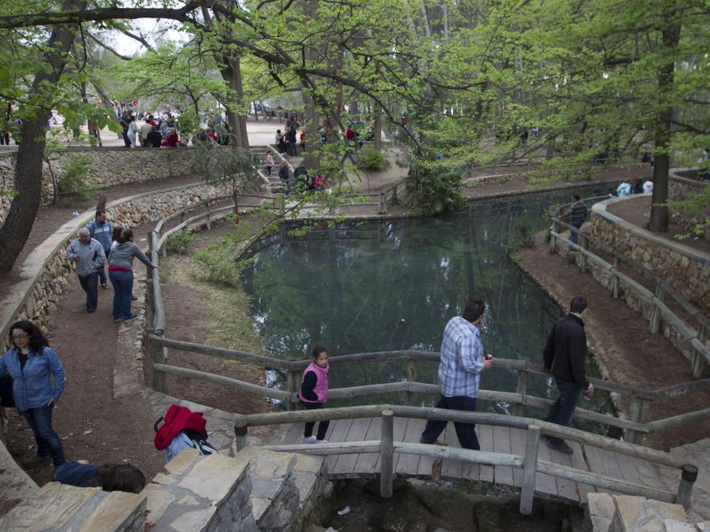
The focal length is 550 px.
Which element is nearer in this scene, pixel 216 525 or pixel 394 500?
pixel 216 525

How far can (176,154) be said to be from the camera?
2065 centimetres

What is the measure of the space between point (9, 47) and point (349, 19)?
4.20 metres

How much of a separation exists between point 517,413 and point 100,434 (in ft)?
13.8

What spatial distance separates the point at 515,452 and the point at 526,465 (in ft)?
2.20

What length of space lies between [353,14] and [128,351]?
593 centimetres

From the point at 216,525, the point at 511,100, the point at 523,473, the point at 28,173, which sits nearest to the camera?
the point at 216,525

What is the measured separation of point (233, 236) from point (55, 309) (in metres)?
3.25

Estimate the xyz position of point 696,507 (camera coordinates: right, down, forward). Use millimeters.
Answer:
(2961, 2094, 4589)

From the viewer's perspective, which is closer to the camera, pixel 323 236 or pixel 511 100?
pixel 511 100

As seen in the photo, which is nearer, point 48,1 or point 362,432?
point 362,432

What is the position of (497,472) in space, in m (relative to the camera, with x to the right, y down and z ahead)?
(1.25, 1.81, 4.73)

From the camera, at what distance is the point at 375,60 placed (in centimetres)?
666

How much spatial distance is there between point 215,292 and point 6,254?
4414mm

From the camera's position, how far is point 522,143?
45.6 feet

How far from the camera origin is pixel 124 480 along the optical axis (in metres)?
3.11

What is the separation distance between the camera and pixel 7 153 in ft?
39.1

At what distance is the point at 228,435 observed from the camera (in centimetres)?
554

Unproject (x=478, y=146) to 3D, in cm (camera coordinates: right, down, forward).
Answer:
(342, -331, 1494)

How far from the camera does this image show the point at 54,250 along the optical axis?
989cm

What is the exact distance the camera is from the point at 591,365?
929 centimetres

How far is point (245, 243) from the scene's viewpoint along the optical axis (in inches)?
649

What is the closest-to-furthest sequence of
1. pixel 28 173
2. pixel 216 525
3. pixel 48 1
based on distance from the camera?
pixel 216 525 < pixel 48 1 < pixel 28 173
